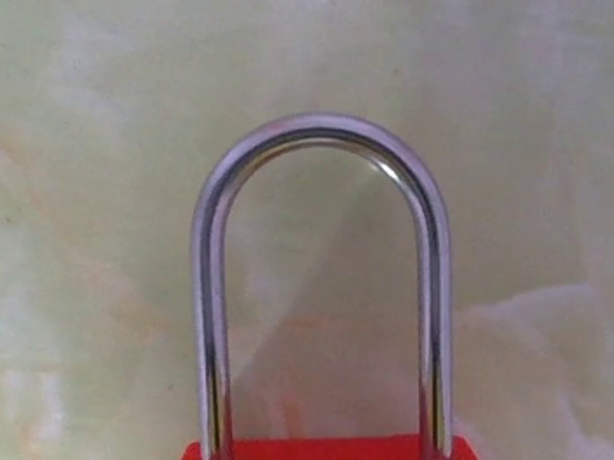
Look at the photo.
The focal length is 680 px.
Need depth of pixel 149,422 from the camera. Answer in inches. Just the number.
3.6

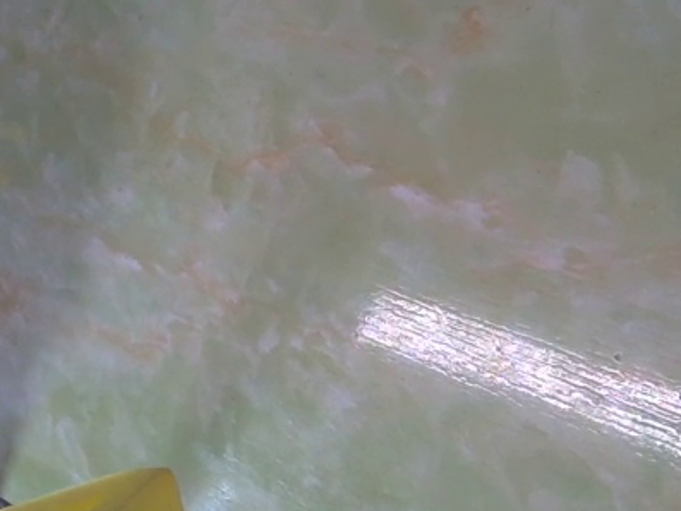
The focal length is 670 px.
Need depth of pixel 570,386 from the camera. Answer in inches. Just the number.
8.2

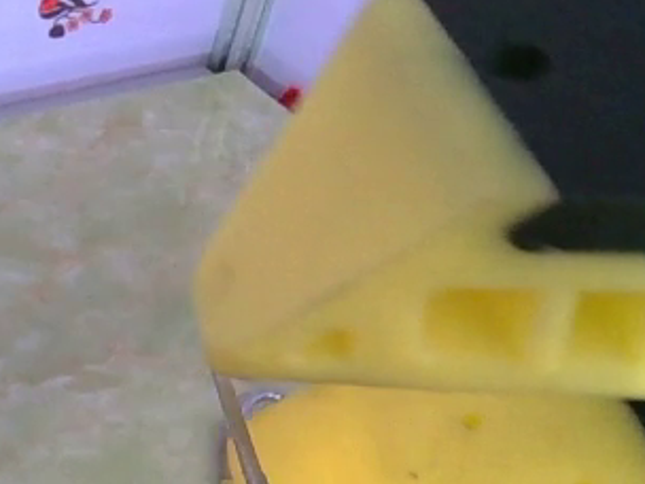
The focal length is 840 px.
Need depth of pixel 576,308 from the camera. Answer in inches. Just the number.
3.0

